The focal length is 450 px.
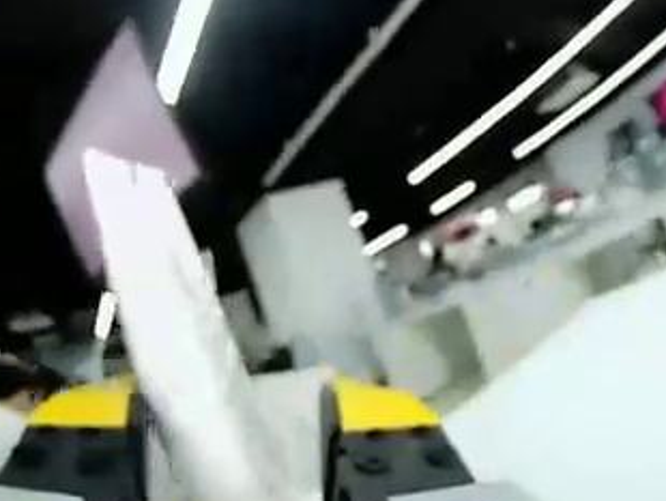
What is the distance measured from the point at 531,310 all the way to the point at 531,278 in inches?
7.77

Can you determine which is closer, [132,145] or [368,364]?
[132,145]

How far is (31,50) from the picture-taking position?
6.452 ft

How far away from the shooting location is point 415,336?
3689 mm

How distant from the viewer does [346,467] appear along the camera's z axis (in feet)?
0.258

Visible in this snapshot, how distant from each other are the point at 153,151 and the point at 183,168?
0.092m

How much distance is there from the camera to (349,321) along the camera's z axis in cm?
425.0

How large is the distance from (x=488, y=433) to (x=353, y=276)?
12.736 feet

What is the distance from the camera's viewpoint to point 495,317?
287.3 centimetres

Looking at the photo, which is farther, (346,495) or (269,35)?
(269,35)

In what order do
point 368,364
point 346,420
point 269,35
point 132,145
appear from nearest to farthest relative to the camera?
point 346,420, point 132,145, point 269,35, point 368,364

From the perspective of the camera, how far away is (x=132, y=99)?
2.608 feet

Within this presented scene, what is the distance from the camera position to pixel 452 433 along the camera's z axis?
24.88 inches

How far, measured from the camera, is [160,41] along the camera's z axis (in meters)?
2.418

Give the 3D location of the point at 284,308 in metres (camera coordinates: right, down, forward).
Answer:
(-0.462, 0.572, 4.461)

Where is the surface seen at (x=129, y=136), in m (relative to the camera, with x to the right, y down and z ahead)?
(-0.400, -0.223, 0.821)

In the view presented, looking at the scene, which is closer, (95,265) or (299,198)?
(95,265)

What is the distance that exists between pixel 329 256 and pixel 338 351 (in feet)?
3.096

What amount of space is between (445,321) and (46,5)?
350.1 centimetres

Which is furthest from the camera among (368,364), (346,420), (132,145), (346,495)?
(368,364)

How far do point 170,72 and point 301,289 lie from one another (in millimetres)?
2504

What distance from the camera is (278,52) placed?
3.027 meters

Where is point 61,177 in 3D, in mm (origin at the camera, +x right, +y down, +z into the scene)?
(-714, -181, 1044)
